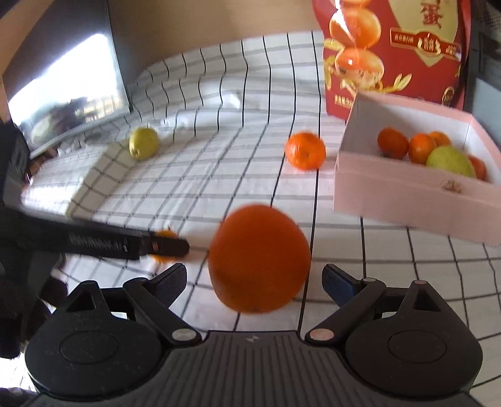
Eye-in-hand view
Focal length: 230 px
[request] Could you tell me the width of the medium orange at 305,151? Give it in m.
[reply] 0.050
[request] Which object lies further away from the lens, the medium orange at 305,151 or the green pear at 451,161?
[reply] medium orange
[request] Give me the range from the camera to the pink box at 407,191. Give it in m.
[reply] 0.168
